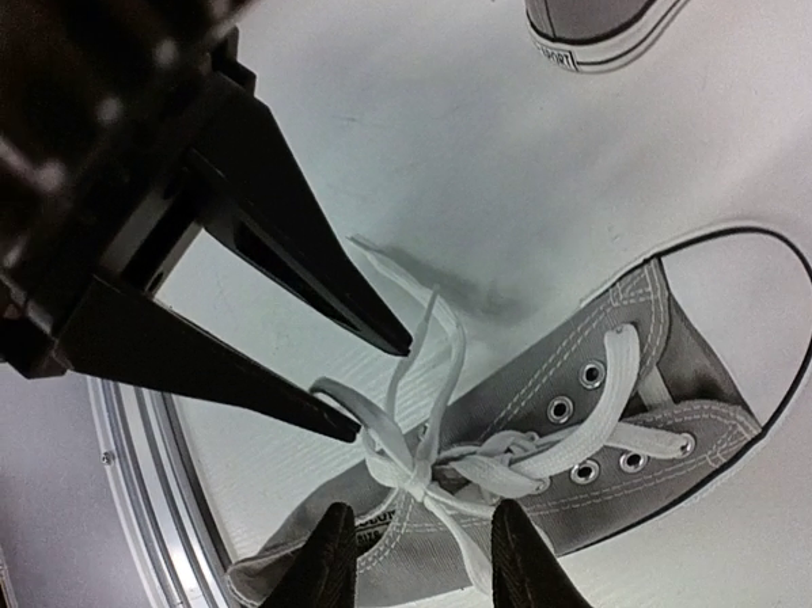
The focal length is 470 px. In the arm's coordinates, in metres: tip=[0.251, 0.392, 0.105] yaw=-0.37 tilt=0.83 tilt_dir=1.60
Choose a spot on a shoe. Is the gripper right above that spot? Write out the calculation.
Shoe: pixel (649, 396)
Going straight down, the gripper lands at: (487, 489)
Gap right in the picture ≈ 0.051 m
Gap up in the picture ≈ 0.026 m
Picture right, in the arm's axes = (cos(yaw), sin(yaw)) = (cos(-0.37), sin(-0.37)) = (0.932, -0.362)
Picture up, in the arm's axes = (-sin(yaw), cos(yaw)) = (0.362, 0.932)
Move = gap right × picture right + gap up × picture up = 0.051 × (0.932, -0.362) + 0.026 × (0.362, 0.932) = (0.057, 0.006) m
Goal = tip + move = (0.251, 0.392) + (0.057, 0.006) = (0.308, 0.398) m
Distance to move = √(0.057² + 0.006²) = 0.057 m
Lined up (within 0.02 m)? 0.057 ≥ 0.02, so no
